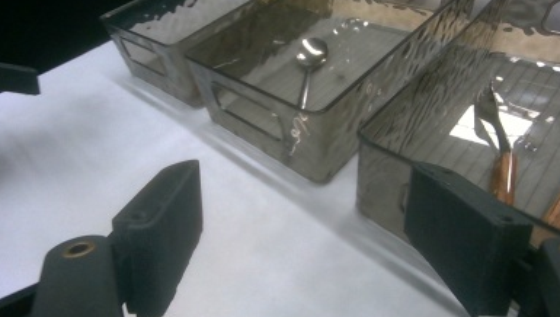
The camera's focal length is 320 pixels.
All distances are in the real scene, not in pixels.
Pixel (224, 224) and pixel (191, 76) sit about 163 millimeters from each other.
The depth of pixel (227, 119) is 299 millimeters.
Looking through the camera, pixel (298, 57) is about 362 millimeters away.
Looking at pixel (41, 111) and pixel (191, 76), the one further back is pixel (41, 111).
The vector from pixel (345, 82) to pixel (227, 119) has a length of 135 millimeters.
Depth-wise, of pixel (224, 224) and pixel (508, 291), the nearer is pixel (508, 291).
